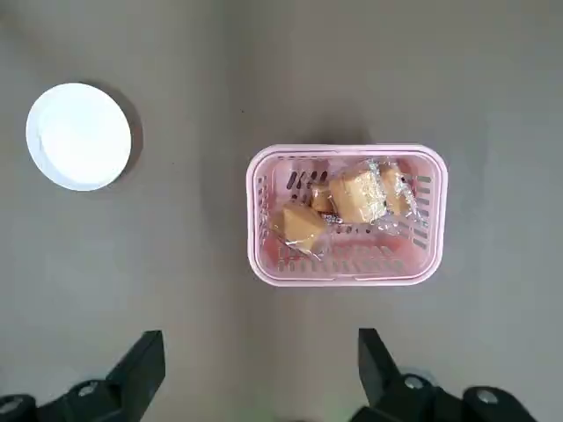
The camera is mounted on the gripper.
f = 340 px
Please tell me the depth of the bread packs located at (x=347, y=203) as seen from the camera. 52.1cm
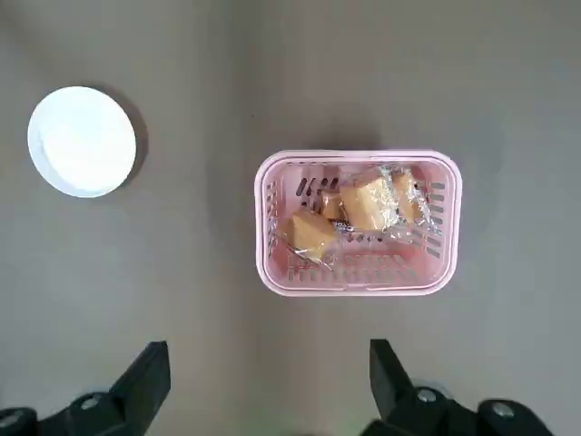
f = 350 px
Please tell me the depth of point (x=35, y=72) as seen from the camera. 59.2cm
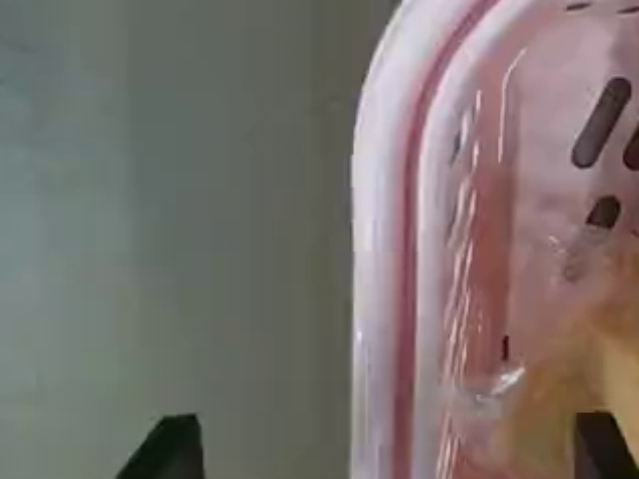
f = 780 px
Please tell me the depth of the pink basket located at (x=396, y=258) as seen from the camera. 12.1cm
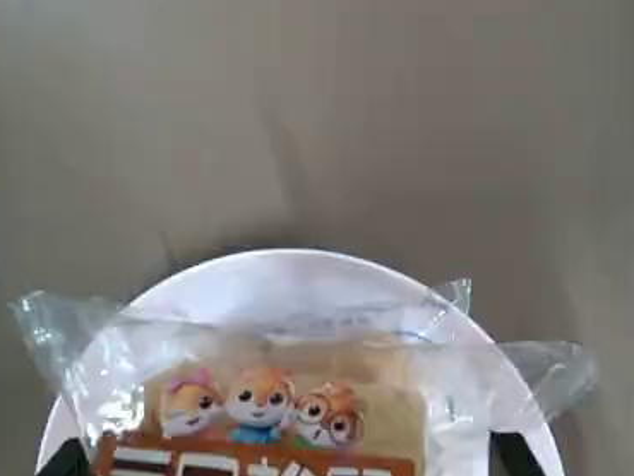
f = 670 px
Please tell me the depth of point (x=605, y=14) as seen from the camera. 23.1cm
